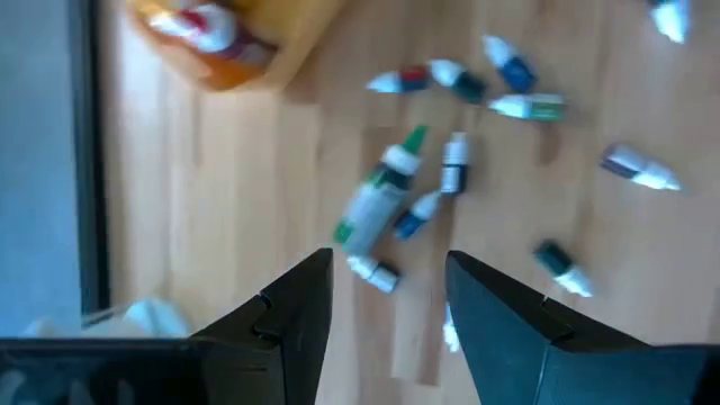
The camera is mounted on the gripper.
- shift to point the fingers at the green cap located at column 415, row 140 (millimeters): right: 32, then up: 5
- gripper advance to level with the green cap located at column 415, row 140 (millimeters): 196
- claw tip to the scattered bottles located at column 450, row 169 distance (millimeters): 194
